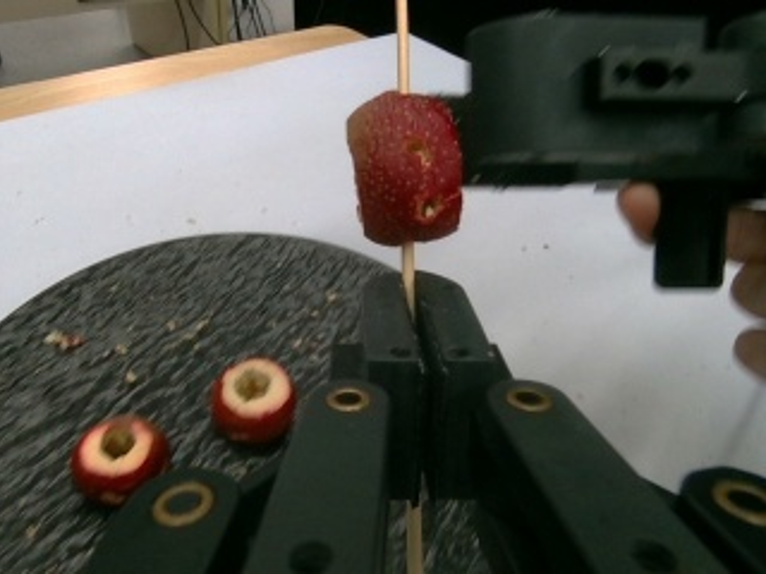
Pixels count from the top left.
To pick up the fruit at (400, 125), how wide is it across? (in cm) The fruit at (400, 125) is roughly 1.8 cm across.
